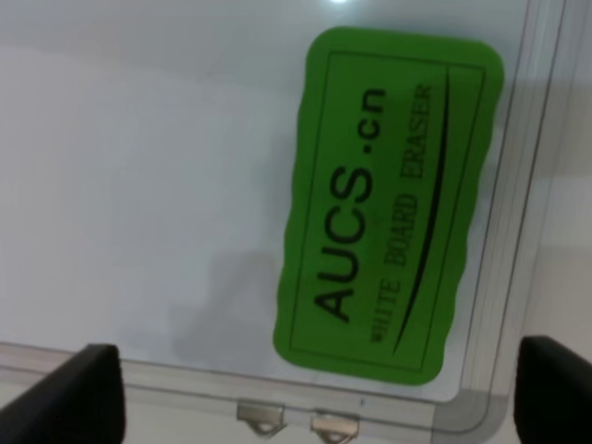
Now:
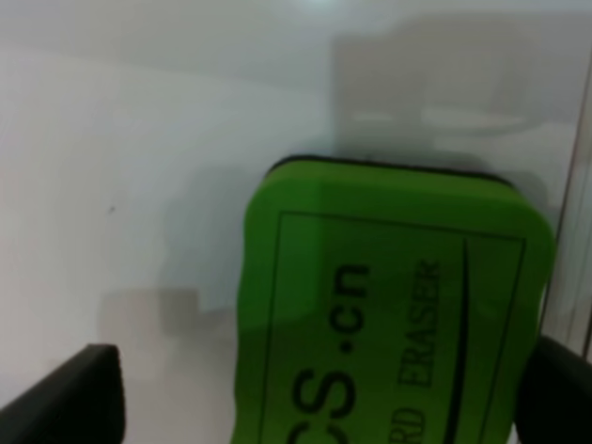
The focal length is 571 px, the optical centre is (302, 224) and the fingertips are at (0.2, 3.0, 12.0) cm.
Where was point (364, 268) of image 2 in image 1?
[382, 91]
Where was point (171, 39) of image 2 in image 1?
out of view
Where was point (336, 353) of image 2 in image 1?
[360, 154]
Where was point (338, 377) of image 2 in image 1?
[361, 172]
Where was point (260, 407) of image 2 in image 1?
[308, 196]
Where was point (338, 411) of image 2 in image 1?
[360, 197]
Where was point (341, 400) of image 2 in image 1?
[362, 189]
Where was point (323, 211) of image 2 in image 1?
[358, 50]
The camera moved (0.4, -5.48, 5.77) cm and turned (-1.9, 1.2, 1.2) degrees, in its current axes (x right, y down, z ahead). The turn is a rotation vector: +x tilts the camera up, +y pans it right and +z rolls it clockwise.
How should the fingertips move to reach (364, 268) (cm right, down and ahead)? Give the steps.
In image 1: (382, 91)
Lens distortion: small
Corrected for the turn = (382, 91) rotated by (1.9, -1.2, -1.2) degrees = (367, 70)
Shift in y = 70 - 268 = -198 px
Pixels from centre = 70 - 224 = -154 px
Depth = (focal length · move down - pixels from centre · move ahead) / shift = (571 · (-5.48) - (-154) · 5.77) / (-198) = (-3129.08 - (-888.58)) / (-198) = -2240.5 / (-198) = 11.3 cm
Right of the camera = (x - centre x) · depth / focal length = (364 - 302) · 11.3 / 571 = 1.2 cm
Down from the camera = (y - centre y) · depth / focal length = (268 - 224) · 11.3 / 571 = 0.9 cm
Offset = (right, down, depth) - fingertips = (1.2, 0.9, 11.3) - (0.2, 3.0, 12.0) = (1.0, -2.1, -0.7) cm
Is that point where the fingertips would close? no
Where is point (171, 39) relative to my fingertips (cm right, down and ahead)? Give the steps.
In image 1: out of view, so can't triangulate
Depth by eye ≈ 13.9 cm
Right of the camera = (x - centre x) · depth / focal length = (171 - 302) · 13.9 / 571 = -3.2 cm
Down from the camera = (y - centre y) · depth / focal length = (39 - 224) · 13.9 / 571 = -4.5 cm
Offset = (right, down, depth) - fingertips = (-3.2, -4.5, 13.9) - (0.2, 3.0, 12.0) = (-3.4, -7.5, 1.9) cm
Is that point where the fingertips would close? no
